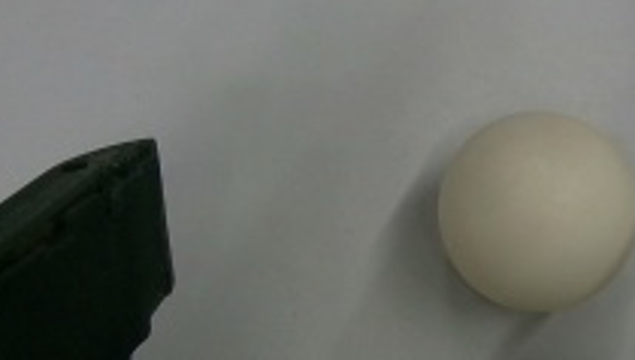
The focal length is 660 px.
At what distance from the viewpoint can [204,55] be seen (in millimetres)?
175

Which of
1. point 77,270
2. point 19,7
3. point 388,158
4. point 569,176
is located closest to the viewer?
point 77,270

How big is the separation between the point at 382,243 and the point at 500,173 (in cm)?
4.1

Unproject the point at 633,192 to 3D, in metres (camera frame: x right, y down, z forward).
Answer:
(0.062, 0.003, 0.120)

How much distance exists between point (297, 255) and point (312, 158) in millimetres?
24

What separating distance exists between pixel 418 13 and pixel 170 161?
74mm

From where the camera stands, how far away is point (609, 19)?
16.8 cm

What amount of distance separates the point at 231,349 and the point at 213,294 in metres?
0.013

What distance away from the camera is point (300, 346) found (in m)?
0.144

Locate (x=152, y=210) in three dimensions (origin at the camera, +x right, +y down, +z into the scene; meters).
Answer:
(-0.020, 0.004, 0.085)

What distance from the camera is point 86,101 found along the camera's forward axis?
6.79 inches

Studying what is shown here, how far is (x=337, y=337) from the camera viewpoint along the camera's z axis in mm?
144

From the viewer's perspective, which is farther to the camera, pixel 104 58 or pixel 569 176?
pixel 104 58

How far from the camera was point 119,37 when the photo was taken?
0.179 metres

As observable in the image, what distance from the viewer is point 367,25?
174 millimetres

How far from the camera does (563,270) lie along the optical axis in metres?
0.117

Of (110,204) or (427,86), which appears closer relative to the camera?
(110,204)

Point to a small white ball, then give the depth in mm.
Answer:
[536, 213], 115 mm
